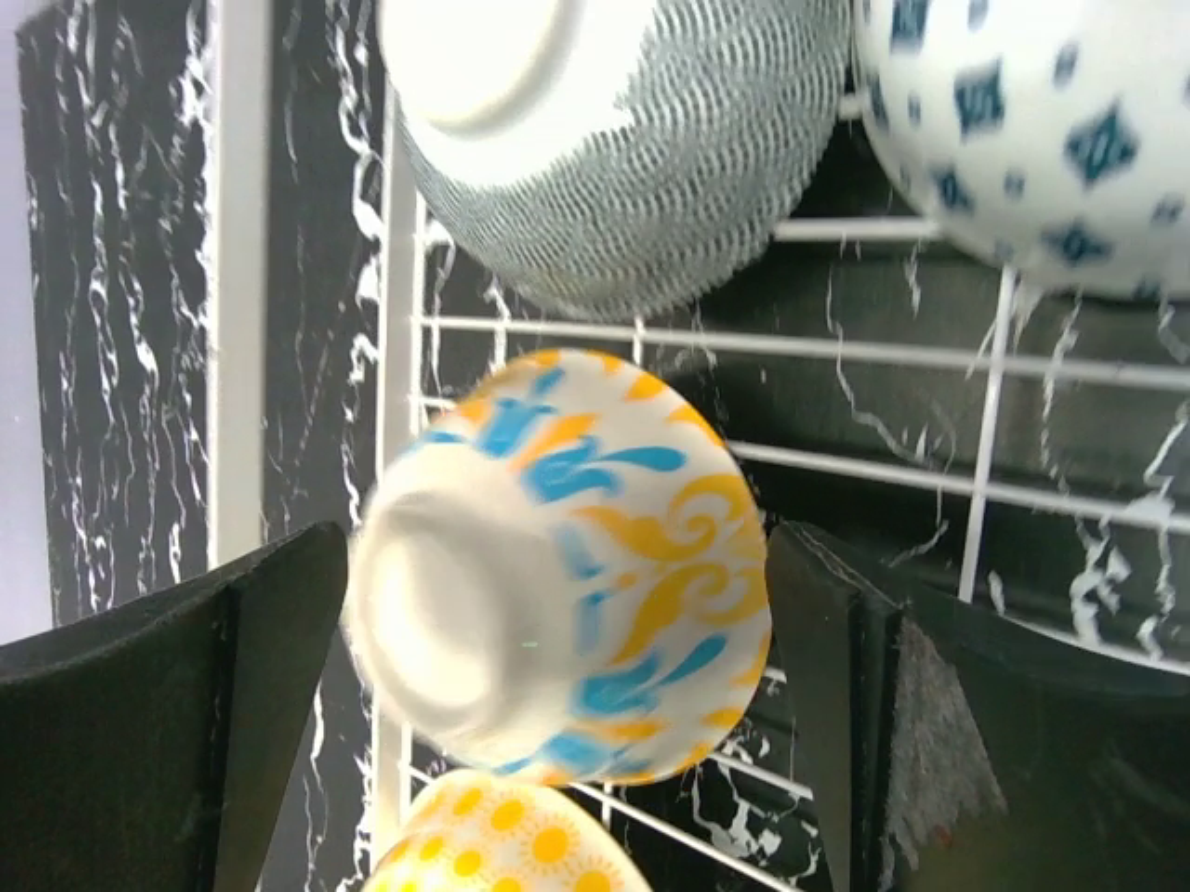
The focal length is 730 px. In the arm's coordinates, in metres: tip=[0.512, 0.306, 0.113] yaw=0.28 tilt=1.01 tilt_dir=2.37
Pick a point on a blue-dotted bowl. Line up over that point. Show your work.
Blue-dotted bowl: at (1027, 119)
Where the gripper would land: (556, 535)
Error right in the image ≈ 0.081 m
Error up in the image ≈ 0.068 m
Image right, in the arm's axes = (cos(yaw), sin(yaw)) = (cos(0.28), sin(0.28)) = (0.961, 0.276)
Image up, in the arm's axes = (-sin(yaw), cos(yaw)) = (-0.276, 0.961)
Move = error right × image right + error up × image up = 0.081 × (0.961, 0.276) + 0.068 × (-0.276, 0.961) = (0.059, 0.088) m
New position = tip + move = (0.512, 0.306) + (0.059, 0.088) = (0.571, 0.394) m
Length of the move = √(0.059² + 0.088²) = 0.106 m
Lined up before moving (within 0.02 m)? 0.106 ≥ 0.02, so no
